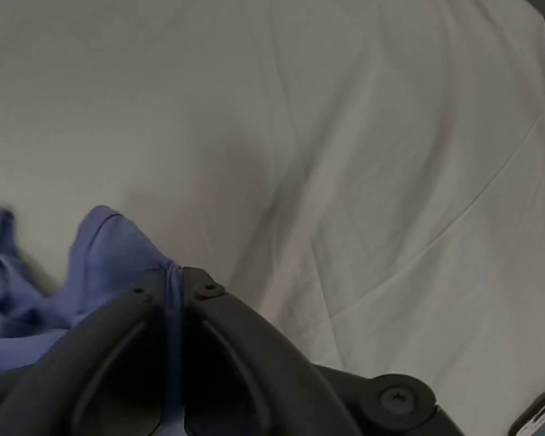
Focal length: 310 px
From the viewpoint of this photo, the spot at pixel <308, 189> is 9.2 inches away.
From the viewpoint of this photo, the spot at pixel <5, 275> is 6.7 inches away.
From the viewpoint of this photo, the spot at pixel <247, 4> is 12.6 inches away.
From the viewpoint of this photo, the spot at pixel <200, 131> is 9.7 inches away.
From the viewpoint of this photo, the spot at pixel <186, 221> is 8.6 inches away.
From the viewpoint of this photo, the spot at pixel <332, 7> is 12.5 inches away.
